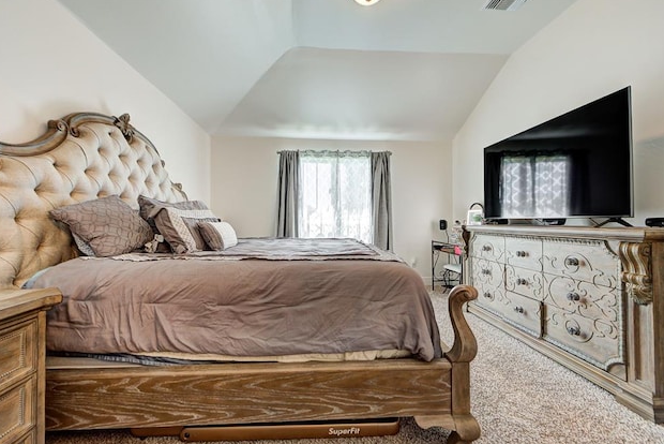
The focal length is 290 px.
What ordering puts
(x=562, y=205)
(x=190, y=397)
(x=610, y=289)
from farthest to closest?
(x=562, y=205), (x=610, y=289), (x=190, y=397)

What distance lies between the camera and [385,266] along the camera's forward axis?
47.2 inches

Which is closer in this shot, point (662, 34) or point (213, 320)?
point (213, 320)

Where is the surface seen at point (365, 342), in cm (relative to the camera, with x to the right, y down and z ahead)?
(13, 48, 115)

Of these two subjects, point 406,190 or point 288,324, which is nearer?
point 288,324

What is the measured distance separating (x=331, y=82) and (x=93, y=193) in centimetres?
263

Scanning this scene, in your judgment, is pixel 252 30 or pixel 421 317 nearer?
pixel 421 317

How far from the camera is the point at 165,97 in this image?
269cm

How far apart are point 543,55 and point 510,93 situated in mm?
472

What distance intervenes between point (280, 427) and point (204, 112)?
3.25 m

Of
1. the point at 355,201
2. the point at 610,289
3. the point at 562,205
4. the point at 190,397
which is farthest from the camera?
the point at 355,201

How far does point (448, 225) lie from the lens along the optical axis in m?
4.39

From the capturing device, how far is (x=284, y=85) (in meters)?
3.39

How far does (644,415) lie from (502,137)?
105 inches

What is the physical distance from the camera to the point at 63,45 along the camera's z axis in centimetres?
162

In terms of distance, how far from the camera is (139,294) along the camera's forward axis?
111 centimetres

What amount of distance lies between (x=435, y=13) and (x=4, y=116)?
2.99 m

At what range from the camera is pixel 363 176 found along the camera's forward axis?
14.1ft

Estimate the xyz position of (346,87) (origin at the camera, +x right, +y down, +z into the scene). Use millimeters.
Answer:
(168, -1586, 3452)

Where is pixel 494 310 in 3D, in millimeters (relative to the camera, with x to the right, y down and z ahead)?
(1438, 786, 2611)

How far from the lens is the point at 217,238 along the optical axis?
71.9 inches

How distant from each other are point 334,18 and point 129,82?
176 cm

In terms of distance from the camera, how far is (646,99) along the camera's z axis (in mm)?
1902
